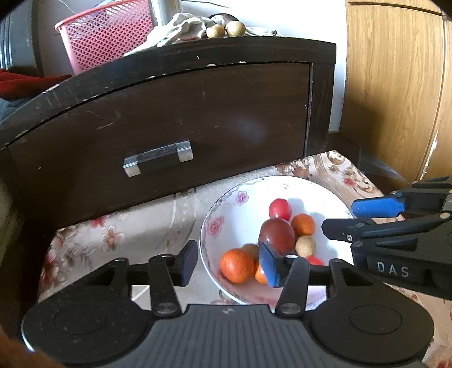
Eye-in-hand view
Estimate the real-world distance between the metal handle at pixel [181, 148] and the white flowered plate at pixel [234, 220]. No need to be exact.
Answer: ~115 millimeters
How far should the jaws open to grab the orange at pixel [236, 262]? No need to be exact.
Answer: ~34 millimeters
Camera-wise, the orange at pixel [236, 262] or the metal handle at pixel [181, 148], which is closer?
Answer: The orange
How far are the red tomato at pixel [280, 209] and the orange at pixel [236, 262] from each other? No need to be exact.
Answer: ~93 millimeters
